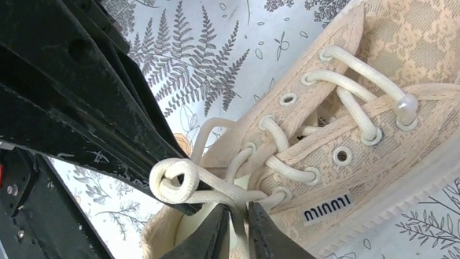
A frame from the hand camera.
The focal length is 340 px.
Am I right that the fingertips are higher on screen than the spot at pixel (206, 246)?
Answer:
yes
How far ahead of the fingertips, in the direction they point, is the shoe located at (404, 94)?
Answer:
3.2cm
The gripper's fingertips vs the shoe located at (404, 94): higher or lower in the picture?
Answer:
lower
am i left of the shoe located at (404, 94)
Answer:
yes
